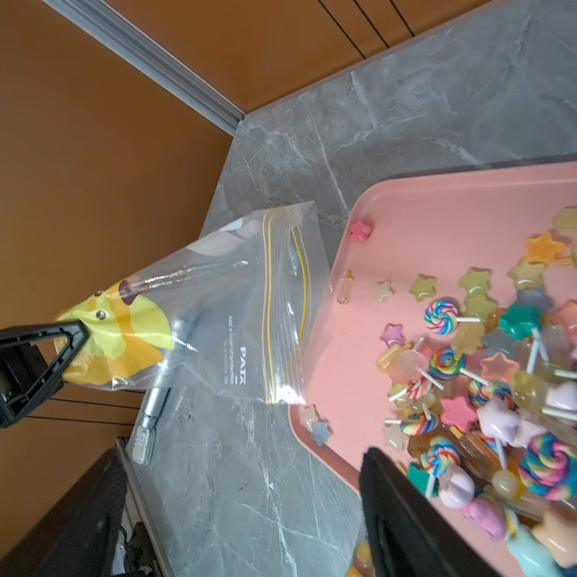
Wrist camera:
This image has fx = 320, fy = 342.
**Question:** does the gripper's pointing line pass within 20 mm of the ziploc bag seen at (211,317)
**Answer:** Nope

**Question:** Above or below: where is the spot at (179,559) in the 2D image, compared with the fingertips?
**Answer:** Below

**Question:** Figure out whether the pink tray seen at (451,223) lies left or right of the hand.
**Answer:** Right

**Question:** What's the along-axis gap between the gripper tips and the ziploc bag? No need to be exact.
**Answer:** 141 mm

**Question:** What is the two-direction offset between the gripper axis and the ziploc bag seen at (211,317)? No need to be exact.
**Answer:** Left by 24 mm and down by 41 mm

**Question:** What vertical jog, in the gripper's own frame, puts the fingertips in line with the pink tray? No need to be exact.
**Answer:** Up by 4 mm

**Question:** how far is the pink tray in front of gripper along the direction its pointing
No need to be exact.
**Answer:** 215 mm

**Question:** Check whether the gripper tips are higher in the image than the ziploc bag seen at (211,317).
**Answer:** Nope

